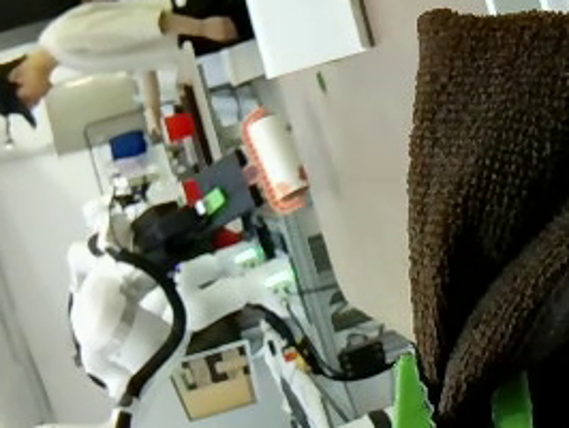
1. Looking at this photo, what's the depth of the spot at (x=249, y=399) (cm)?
around 339.9 cm
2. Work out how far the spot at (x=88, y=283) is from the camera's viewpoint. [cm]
around 115.8 cm
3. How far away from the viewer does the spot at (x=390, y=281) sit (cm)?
around 90.3 cm
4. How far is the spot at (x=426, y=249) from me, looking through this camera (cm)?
around 12.7 cm
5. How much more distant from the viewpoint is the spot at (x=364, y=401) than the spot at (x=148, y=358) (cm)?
around 142.8 cm
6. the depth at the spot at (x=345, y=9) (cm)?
around 70.4 cm
